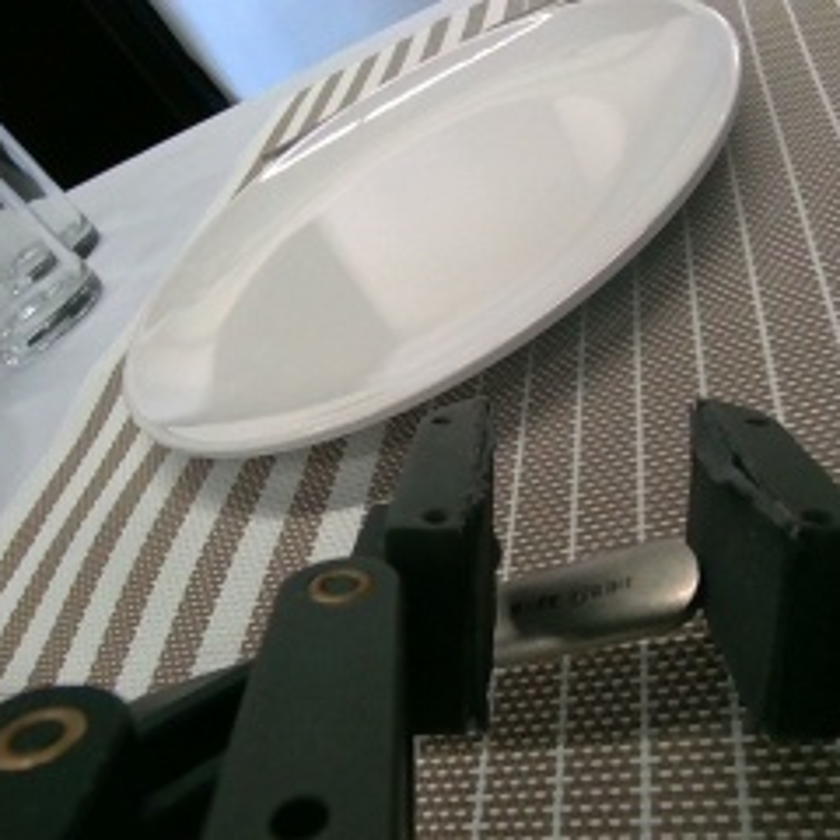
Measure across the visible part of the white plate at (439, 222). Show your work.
Actual size ≈ 18.6 cm
Opposite edges: (132, 407), (735, 45)
Apparent size = √((735 − 132)² + (407 − 45)²) = 703 px
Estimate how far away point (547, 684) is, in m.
0.118
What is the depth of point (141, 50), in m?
1.392
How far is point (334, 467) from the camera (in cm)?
18.1
